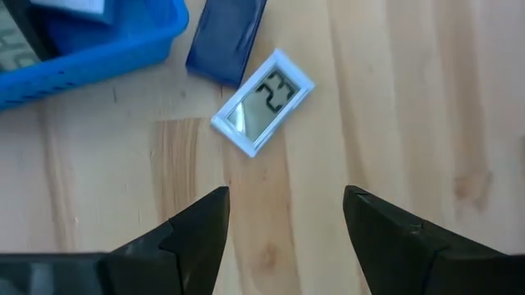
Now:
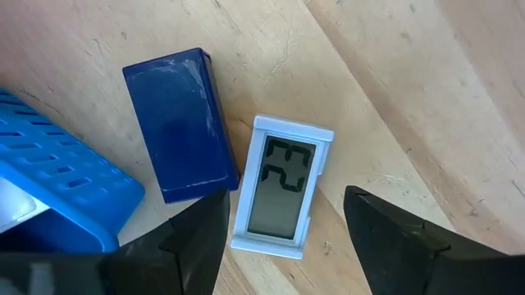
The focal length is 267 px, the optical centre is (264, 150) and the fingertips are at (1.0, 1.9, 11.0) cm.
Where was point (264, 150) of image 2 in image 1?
[268, 73]
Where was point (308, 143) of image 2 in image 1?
[296, 86]
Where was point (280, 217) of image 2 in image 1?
[253, 122]
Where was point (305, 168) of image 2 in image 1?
[286, 100]
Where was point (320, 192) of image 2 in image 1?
[284, 127]
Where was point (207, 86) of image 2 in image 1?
[261, 10]
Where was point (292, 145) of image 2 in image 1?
[286, 81]
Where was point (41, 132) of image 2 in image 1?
out of view
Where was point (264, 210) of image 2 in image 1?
[246, 111]
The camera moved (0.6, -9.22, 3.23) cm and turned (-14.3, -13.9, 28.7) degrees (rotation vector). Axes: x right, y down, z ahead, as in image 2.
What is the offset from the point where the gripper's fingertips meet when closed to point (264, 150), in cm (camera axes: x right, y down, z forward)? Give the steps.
Match in image 1: (268, 73)
Lens distortion: small
Without the rotation = (268, 73) rotated by (14.3, 13.9, -28.7) degrees = (275, -14)
Shift in y = -14 - 150 = -164 px
Pixels from centre = -14 - 150 = -164 px
Depth = (focal length * move down - pixels from centre * move ahead) / shift = (267 * (-9.22) - (-164) * 3.23) / (-164) = (-2461.74 - (-529.72)) / (-164) = -1932.02 / (-164) = 11.8 cm
Right of the camera = (x - centre x) * depth / focal length = (264 - 264) * 11.8 / 267 = 0.0 cm
Down from the camera = (y - centre y) * depth / focal length = (150 - 150) * 11.8 / 267 = 0.0 cm
Offset = (right, down, depth) - fingertips = (0.0, 0.0, 11.8) - (1.0, 1.9, 11.0) = (-1.0, -1.9, 0.8) cm
Is that point where the fingertips would close? maybe
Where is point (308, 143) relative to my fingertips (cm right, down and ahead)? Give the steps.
Match in image 1: (296, 86)
Lens distortion: small
Without the rotation = (296, 86) rotated by (14.3, 13.9, -28.7) degrees = (310, -20)
Shift in y = -20 - 143 = -163 px
Pixels from centre = -20 - 150 = -170 px
Depth = (focal length * move down - pixels from centre * move ahead) / shift = (267 * (-9.22) - (-170) * 3.23) / (-163) = (-2461.74 - (-549.1)) / (-163) = -1912.64 / (-163) = 11.7 cm
Right of the camera = (x - centre x) * depth / focal length = (308 - 264) * 11.7 / 267 = 1.9 cm
Down from the camera = (y - centre y) * depth / focal length = (143 - 150) * 11.7 / 267 = -0.3 cm
Offset = (right, down, depth) - fingertips = (1.9, -0.3, 11.7) - (1.0, 1.9, 11.0) = (0.9, -2.2, 0.7) cm
Is that point where the fingertips would close? maybe
